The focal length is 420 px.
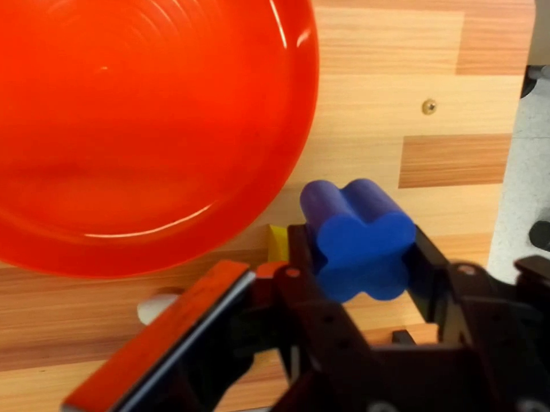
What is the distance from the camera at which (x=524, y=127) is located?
854 millimetres

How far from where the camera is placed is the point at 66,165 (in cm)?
19.4

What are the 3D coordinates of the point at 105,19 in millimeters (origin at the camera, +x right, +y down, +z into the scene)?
(-71, -78, 178)

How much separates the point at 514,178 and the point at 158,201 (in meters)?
0.892

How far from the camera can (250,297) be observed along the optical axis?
0.120 metres

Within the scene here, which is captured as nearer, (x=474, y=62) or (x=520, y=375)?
(x=520, y=375)

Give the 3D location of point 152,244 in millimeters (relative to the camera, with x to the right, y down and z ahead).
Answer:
(-60, 19, 208)

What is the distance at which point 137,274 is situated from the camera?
0.201 m

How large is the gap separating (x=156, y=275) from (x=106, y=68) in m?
0.103

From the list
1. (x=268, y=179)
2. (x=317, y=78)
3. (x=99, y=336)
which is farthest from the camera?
(x=99, y=336)

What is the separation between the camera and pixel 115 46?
18.2cm

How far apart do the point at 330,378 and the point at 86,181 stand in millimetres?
162

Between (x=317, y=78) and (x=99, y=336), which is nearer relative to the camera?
(x=317, y=78)

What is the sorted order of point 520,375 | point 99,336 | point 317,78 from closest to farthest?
point 520,375 < point 317,78 < point 99,336

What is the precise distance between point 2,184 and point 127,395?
15.2 cm

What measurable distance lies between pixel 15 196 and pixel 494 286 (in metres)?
0.197

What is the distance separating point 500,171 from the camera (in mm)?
232

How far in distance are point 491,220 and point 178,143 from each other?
181mm

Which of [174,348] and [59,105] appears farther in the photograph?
[59,105]

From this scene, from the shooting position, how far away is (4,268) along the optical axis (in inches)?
8.18

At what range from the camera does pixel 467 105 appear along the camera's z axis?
216mm

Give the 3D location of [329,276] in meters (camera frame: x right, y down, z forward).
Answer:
(0.019, 0.025, 0.149)

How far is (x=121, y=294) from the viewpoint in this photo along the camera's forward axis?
22.1 cm
